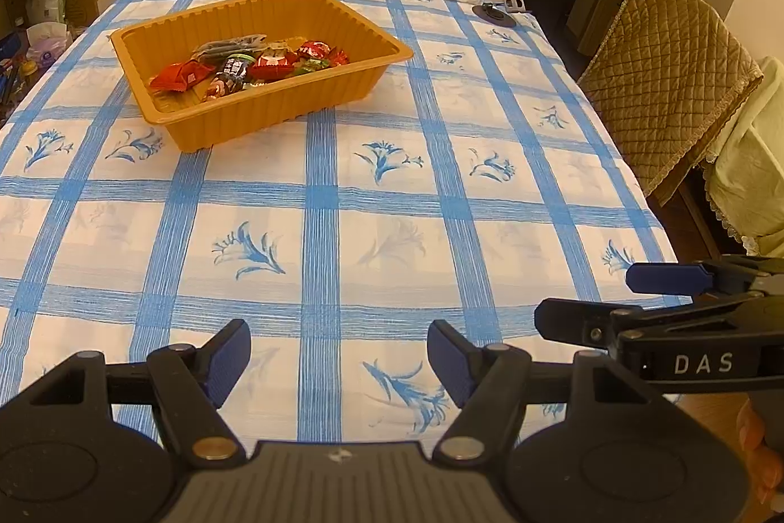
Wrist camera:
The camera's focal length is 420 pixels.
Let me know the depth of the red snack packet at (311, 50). 48 centimetres
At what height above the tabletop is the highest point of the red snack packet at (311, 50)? 2 centimetres
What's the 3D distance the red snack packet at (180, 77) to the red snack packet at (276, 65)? 10 centimetres
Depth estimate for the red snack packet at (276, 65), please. 42 centimetres
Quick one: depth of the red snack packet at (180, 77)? 41 centimetres
